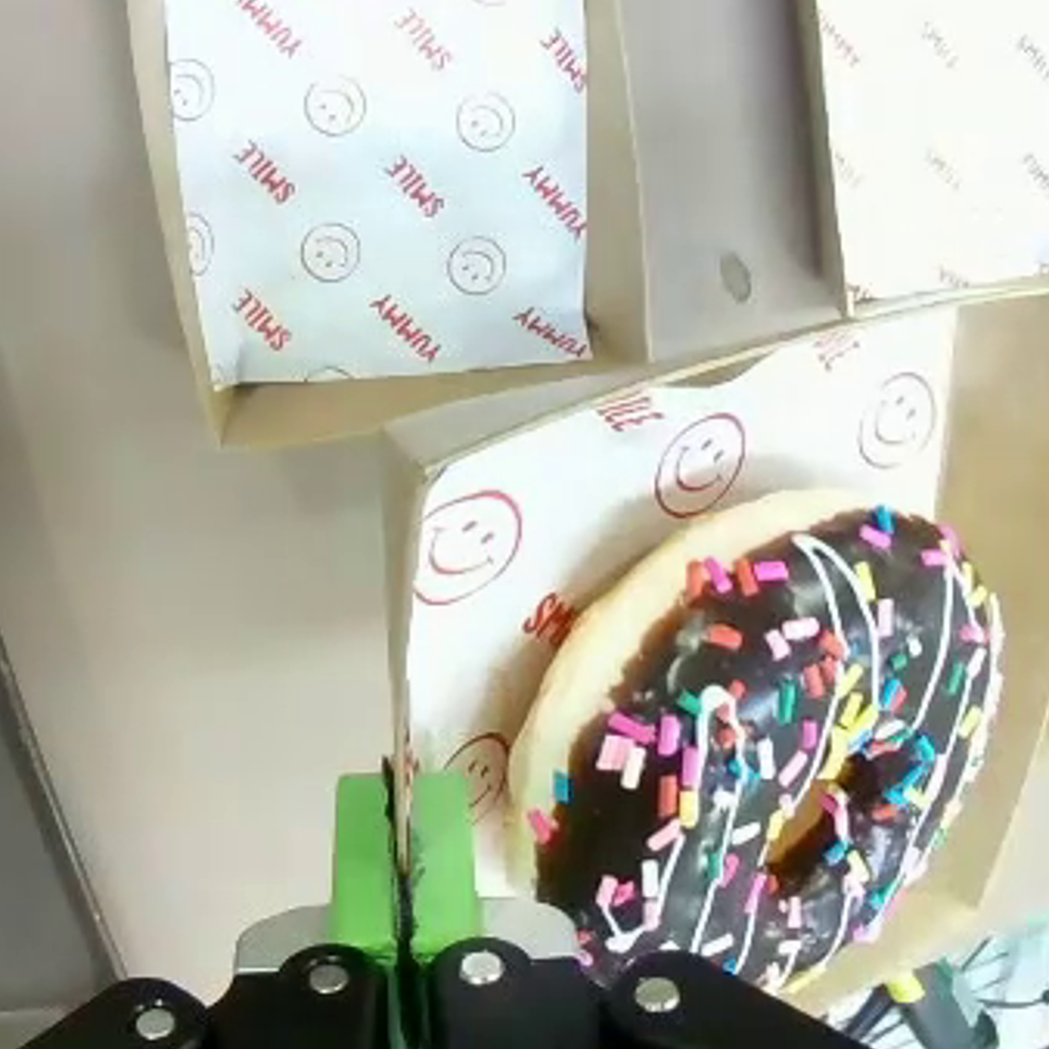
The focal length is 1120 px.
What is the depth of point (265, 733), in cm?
38.2
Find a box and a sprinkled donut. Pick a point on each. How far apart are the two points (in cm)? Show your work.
Box: pixel (259, 417), depth ≈ 32.9 cm
Sprinkled donut: pixel (749, 746), depth ≈ 15.6 cm
Difference in the image plane ≈ 10.9 cm
Depth difference = 32.9 - 15.6 = 17.3 cm
Distance = √(difference in the image plane² + depth difference²) = √(10.9² + 17.3²) = 20.4 cm
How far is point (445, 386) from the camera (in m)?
0.345
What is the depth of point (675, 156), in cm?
33.5
